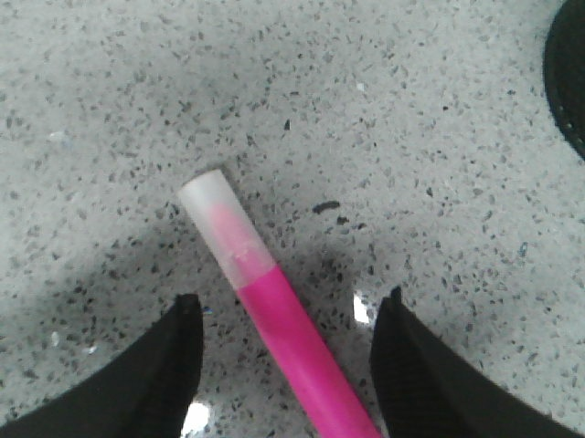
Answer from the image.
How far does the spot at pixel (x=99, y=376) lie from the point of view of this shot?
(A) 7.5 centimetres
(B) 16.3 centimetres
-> A
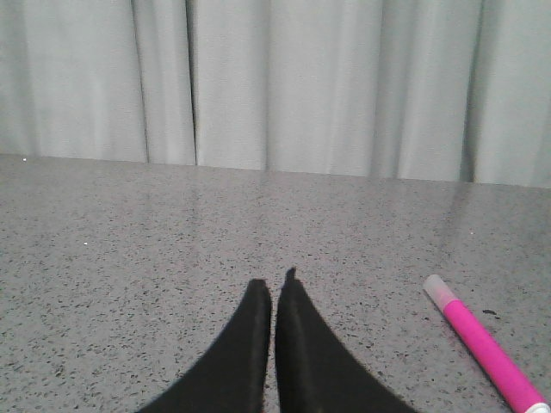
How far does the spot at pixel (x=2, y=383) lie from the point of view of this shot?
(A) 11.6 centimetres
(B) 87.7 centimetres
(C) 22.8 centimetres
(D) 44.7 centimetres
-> C
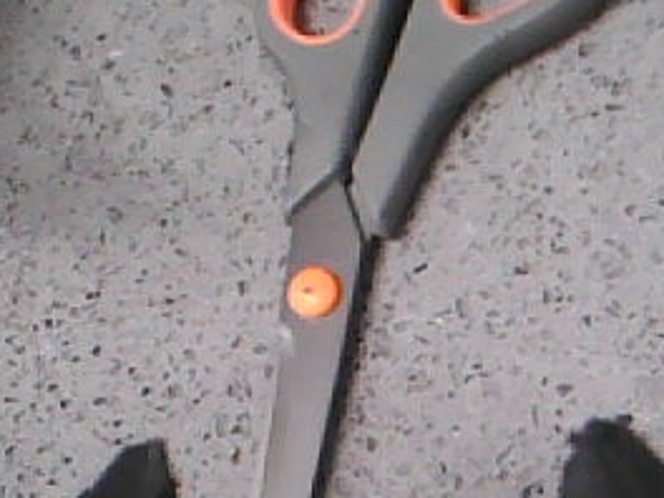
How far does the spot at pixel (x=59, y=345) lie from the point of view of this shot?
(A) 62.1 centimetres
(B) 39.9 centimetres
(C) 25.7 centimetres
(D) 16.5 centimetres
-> C
